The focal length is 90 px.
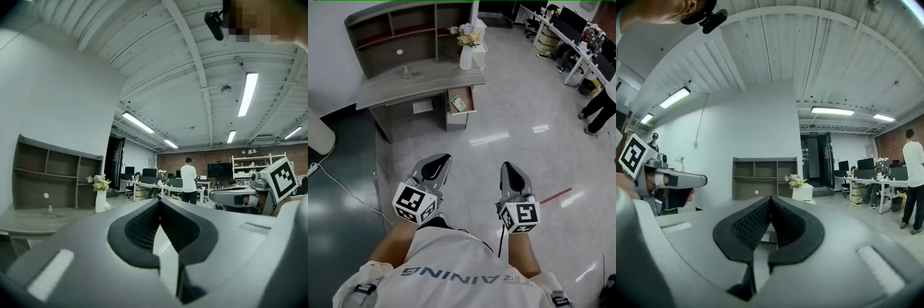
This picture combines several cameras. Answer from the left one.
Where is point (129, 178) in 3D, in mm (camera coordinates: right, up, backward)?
(-1017, -1012, -3659)

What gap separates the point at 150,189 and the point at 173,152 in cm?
295.2

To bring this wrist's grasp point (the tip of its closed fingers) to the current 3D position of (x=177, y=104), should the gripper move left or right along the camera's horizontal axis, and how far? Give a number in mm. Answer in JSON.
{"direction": "right", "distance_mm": 607}

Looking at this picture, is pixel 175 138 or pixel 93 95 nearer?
pixel 93 95

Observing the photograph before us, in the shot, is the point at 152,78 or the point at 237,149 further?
the point at 237,149

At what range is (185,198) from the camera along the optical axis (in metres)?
2.06

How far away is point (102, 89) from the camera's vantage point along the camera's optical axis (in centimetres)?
108.6

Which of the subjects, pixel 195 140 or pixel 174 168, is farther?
pixel 174 168

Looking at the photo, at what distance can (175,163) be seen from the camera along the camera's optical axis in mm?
5446

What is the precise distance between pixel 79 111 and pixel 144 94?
1.58 meters

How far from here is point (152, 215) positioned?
92 millimetres

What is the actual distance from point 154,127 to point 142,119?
0.67 m

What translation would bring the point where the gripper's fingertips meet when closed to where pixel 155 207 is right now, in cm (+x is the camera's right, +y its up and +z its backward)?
(-1.3, -0.9, 1.2)

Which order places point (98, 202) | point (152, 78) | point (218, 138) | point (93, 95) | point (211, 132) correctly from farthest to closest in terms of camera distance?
point (218, 138) → point (211, 132) → point (152, 78) → point (93, 95) → point (98, 202)

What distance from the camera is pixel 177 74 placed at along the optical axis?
1.36 meters

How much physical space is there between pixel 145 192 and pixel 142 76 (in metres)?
3.72

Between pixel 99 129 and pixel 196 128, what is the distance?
3308mm

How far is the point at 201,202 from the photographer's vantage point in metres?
2.27

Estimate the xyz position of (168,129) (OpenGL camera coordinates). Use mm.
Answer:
(605, 1014, -3655)

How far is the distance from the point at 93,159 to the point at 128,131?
286.2 cm

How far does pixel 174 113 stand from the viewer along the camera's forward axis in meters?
2.59

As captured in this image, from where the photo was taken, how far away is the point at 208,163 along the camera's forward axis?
177.80 inches

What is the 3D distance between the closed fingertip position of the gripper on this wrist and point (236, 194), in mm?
143

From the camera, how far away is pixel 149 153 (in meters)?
5.71

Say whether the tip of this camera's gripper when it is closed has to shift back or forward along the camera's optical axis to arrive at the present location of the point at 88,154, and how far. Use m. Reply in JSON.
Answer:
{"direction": "forward", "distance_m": 0.835}

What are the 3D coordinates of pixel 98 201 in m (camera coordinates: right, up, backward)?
(-0.553, -0.471, -0.766)

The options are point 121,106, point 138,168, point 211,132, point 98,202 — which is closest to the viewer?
point 98,202
